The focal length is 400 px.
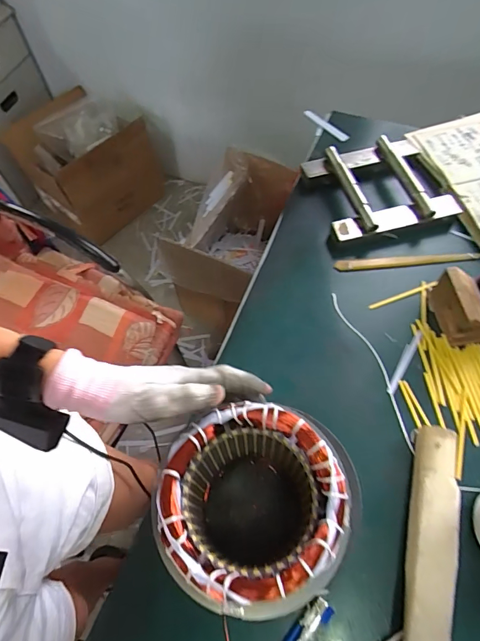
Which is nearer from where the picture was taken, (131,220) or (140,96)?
(140,96)

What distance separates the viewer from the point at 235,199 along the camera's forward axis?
1.22 meters

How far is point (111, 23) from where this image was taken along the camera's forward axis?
115.7 centimetres

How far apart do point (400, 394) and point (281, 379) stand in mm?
147

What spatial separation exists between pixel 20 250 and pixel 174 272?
1.204 ft

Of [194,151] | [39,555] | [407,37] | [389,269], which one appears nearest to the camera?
[39,555]

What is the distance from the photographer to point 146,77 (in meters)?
1.34

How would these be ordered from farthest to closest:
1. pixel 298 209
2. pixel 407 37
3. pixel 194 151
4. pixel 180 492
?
pixel 194 151
pixel 407 37
pixel 298 209
pixel 180 492

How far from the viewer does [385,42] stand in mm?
1277

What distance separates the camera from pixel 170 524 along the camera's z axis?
28.4 cm

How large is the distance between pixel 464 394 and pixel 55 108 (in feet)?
4.96

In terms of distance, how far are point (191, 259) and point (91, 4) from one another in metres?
0.77

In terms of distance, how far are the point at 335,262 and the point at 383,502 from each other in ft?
1.08

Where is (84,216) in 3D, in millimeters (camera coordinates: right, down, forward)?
(-555, -370, 1418)

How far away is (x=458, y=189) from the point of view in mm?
626

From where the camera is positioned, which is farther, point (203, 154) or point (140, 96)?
point (203, 154)

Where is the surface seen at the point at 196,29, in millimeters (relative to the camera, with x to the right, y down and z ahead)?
(-124, -832, 1136)

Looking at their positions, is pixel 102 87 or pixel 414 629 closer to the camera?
pixel 414 629

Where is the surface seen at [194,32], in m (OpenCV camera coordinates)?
(-0.131, -0.827, 1.145)

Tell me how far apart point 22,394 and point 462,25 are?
1583 millimetres

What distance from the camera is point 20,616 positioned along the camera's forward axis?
0.39 metres

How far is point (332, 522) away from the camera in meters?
0.28

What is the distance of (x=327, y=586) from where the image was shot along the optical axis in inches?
15.72
